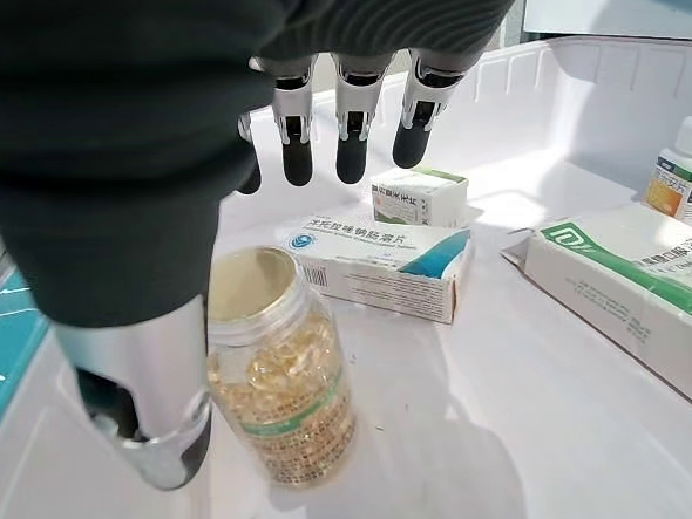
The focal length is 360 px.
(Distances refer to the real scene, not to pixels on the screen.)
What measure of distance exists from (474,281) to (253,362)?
0.541 ft

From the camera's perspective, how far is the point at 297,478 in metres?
0.16

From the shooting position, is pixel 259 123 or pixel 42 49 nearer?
pixel 42 49

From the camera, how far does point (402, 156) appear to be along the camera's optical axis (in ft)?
0.50

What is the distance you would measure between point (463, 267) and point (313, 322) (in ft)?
0.40

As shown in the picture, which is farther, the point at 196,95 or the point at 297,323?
the point at 297,323

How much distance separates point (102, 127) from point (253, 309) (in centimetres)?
8.6

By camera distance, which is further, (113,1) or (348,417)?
(348,417)

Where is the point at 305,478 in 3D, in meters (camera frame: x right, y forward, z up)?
(-0.018, 0.158, -0.096)

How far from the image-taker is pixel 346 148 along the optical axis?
142 mm

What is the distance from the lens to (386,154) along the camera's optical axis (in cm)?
34.6

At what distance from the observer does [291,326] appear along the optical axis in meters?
0.13

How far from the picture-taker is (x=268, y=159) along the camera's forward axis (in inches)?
12.87

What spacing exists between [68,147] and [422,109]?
112 millimetres

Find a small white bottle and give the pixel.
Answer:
[680,177]

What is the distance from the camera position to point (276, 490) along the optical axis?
16.3cm

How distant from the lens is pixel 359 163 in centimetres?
14.9

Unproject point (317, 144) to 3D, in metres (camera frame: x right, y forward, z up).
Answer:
(-0.027, 0.332, 0.105)
